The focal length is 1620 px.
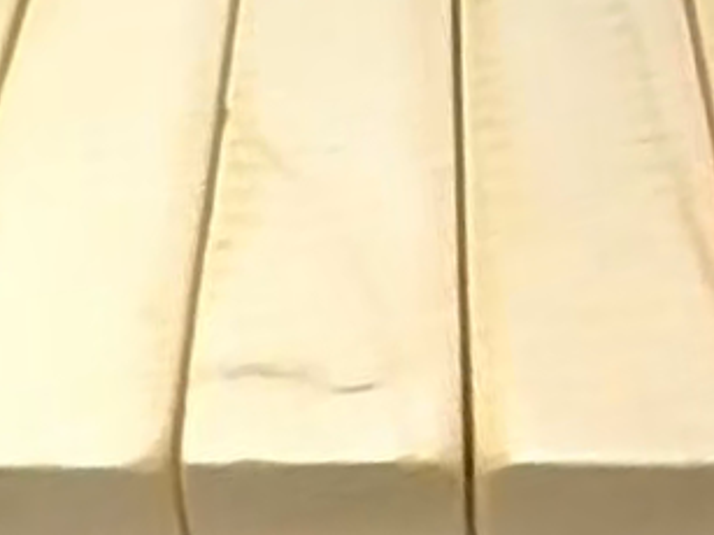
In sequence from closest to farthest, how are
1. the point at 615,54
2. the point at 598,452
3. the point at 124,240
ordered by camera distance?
the point at 598,452
the point at 124,240
the point at 615,54

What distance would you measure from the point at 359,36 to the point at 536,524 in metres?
0.196

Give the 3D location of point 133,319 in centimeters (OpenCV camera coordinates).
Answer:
(-6.5, 1.5, 46.8)

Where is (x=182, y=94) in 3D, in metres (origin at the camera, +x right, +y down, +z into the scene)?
(-0.059, -0.058, 0.537)

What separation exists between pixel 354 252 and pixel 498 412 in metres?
0.069

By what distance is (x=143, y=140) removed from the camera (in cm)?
52.2

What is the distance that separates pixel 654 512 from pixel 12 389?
0.587 ft

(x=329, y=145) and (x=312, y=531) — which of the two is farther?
(x=329, y=145)

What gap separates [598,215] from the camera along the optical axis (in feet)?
1.603

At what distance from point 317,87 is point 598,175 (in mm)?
103

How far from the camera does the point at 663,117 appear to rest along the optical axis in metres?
0.520

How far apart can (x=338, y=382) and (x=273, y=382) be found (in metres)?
0.018

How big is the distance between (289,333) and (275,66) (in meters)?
0.132

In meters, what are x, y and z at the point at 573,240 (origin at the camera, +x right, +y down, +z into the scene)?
(0.063, -0.008, 0.482)

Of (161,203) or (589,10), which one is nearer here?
(161,203)

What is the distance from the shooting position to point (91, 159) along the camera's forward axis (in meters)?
0.517

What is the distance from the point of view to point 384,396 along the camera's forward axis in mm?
444

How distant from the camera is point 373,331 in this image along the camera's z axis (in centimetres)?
45.8

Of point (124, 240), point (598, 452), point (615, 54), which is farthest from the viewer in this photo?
point (615, 54)

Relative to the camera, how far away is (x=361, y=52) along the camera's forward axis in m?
0.558

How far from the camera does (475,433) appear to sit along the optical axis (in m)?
0.438

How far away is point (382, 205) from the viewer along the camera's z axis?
1.615 feet
